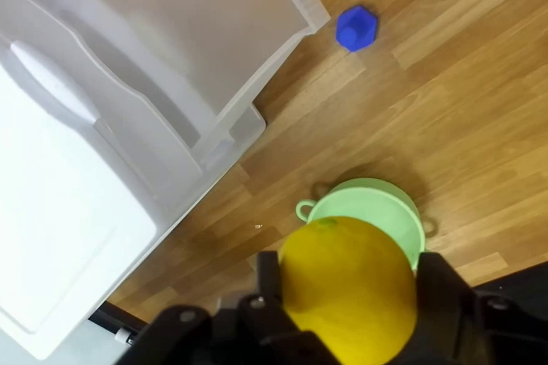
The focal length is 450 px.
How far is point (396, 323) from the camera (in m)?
0.16
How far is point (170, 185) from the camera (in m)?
0.39
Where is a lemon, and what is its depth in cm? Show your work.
Pixel: (347, 275)
Opposite edges: (290, 235), (408, 338)
Span in pixels = √((408 − 290)² + (338 − 235)²) = 157 px
Actual span ≈ 5.7 cm
Distance = focal length × actual span ÷ span in pixels = 450 × 5.7 ÷ 157 = 16.3 cm
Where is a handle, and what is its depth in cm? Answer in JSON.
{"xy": [306, 202], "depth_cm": 61.8}
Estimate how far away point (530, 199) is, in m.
0.56
